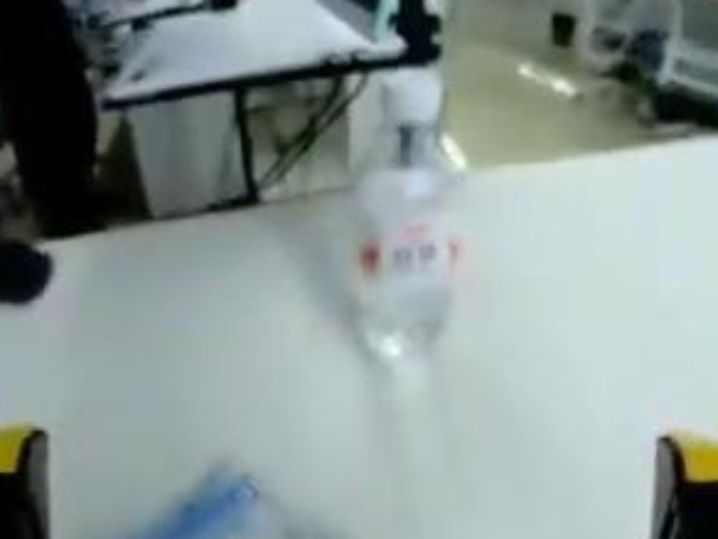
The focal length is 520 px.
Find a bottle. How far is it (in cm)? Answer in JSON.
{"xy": [409, 249], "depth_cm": 27.8}
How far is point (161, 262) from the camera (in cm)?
43.3
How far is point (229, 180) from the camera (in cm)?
181.1
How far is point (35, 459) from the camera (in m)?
0.08
